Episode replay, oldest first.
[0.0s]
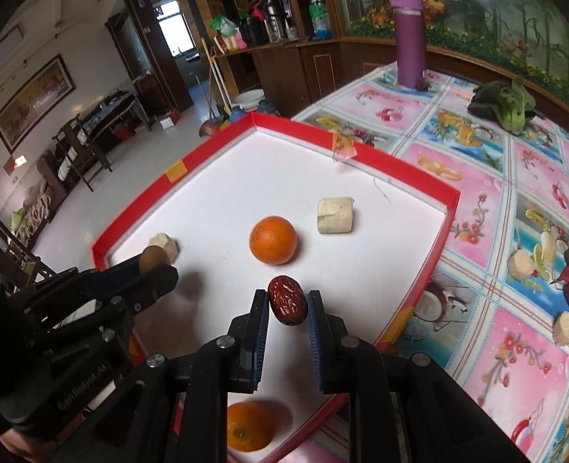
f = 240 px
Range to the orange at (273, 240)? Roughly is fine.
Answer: About 6 inches
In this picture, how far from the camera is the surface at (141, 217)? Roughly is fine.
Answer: About 9 inches
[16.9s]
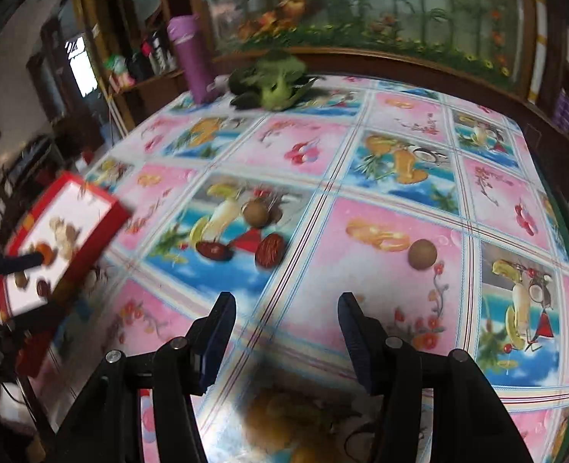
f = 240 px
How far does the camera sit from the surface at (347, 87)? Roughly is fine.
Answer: About 14 inches
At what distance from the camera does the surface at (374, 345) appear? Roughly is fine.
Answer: About 3 inches
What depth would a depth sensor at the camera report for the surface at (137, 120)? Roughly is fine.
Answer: About 63 inches
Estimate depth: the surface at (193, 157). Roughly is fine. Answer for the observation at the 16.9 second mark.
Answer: About 11 inches
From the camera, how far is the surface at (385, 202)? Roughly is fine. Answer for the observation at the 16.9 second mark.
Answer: About 8 inches
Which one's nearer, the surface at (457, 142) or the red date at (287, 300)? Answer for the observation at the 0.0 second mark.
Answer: The red date at (287, 300)
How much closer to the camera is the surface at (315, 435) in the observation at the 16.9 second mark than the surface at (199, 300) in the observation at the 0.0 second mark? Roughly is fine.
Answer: 3 inches
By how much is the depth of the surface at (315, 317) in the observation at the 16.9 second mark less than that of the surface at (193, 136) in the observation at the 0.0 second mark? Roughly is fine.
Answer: 79 inches
